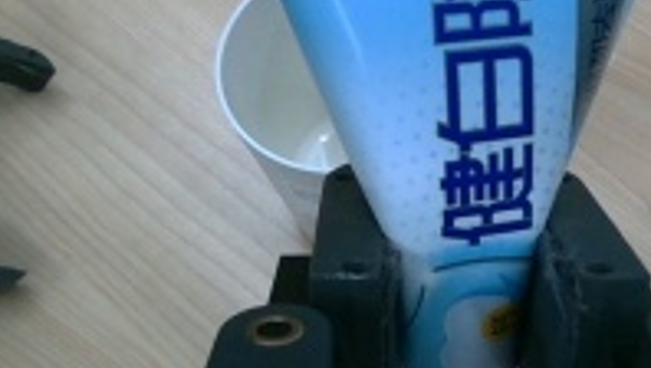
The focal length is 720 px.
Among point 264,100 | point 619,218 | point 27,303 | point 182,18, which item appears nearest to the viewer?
point 264,100

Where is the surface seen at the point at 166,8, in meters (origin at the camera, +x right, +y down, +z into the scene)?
(-0.075, -0.084, 0.347)

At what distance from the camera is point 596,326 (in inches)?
2.91

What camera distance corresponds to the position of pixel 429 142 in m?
0.077

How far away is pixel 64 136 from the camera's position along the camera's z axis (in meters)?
0.327

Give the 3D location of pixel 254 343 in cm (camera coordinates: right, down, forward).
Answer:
(-0.7, 1.6, 7.1)

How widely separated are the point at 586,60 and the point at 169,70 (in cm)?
28.0

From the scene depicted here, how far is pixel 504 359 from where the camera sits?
0.296ft

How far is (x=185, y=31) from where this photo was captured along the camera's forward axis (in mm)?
340

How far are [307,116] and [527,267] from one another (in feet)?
0.663

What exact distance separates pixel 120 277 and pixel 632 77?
0.231 m

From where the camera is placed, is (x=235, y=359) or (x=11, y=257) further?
(x=11, y=257)

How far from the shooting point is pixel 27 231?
312mm

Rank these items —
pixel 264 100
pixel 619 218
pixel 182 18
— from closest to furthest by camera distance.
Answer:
pixel 264 100
pixel 619 218
pixel 182 18

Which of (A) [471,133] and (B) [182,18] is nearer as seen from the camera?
(A) [471,133]

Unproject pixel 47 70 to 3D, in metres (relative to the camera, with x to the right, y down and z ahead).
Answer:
(-0.122, -0.051, 0.326)

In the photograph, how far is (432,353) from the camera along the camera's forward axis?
8.8 cm

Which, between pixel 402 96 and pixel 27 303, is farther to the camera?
pixel 27 303

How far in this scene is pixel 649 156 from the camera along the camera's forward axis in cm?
28.3

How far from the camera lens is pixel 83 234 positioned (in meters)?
0.307

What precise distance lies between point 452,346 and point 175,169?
240 mm

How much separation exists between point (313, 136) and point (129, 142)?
0.287 feet
